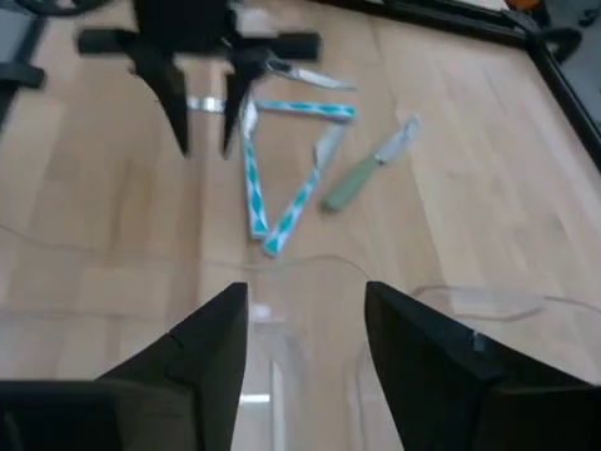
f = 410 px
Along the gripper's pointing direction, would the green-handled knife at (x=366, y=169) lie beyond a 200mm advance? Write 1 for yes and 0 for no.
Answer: 1
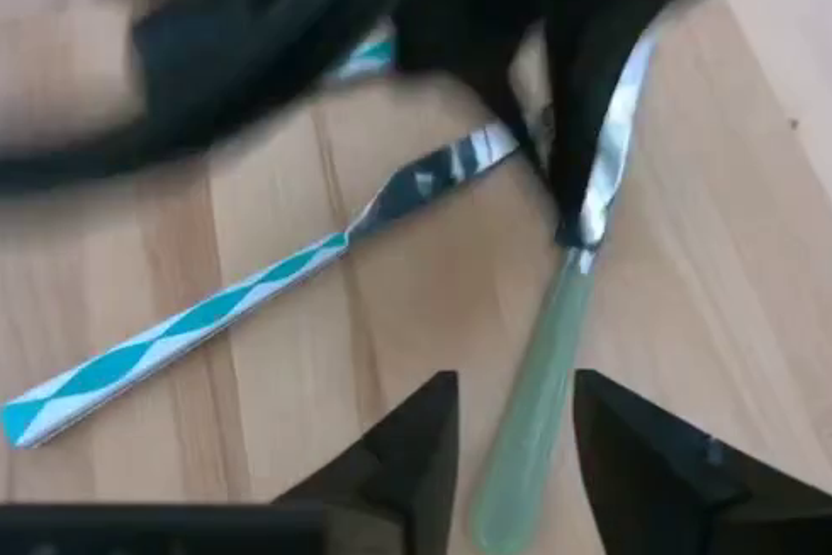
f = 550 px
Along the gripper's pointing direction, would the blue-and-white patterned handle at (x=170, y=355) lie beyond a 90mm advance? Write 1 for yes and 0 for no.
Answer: 0
